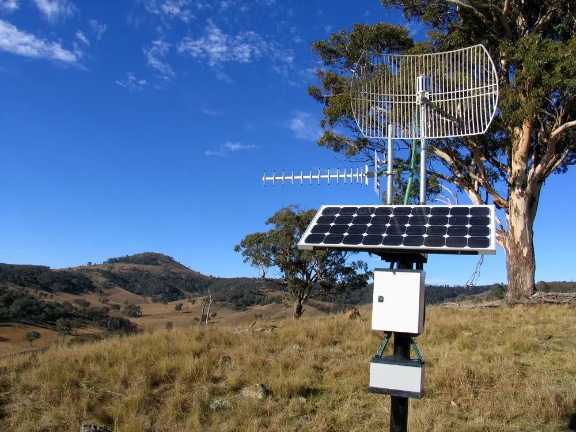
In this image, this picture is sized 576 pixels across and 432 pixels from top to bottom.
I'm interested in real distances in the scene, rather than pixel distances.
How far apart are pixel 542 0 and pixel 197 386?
17.4 metres

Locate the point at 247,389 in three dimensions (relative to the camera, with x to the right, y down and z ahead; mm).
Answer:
(-589, 2545, 6660)

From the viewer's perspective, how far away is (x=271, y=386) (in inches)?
267

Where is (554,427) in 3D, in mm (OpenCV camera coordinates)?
(3182, 2529, 5410)

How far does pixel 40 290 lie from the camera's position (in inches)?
3127

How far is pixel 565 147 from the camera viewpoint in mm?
17062

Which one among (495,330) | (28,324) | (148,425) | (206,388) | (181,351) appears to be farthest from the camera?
(28,324)

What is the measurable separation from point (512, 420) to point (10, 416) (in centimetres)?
644

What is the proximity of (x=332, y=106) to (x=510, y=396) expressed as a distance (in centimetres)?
1516

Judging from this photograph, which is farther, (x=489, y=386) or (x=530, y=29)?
(x=530, y=29)

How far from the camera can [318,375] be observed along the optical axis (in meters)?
7.48

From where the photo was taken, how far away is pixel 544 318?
11.7 metres

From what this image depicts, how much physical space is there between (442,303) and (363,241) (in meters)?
14.8

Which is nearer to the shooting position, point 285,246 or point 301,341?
point 301,341

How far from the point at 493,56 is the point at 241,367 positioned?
15.1 metres

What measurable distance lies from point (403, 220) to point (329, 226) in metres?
0.69

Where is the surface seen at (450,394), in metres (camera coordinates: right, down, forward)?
(2.29, 2.52, 6.40)

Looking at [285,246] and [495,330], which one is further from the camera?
[285,246]

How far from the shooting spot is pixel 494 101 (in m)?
6.11

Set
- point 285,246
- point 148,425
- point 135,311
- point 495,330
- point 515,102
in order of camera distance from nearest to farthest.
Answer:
point 148,425 < point 495,330 < point 515,102 < point 285,246 < point 135,311

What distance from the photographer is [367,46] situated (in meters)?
19.5

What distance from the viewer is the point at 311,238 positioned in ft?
13.7

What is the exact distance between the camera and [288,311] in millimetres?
41844
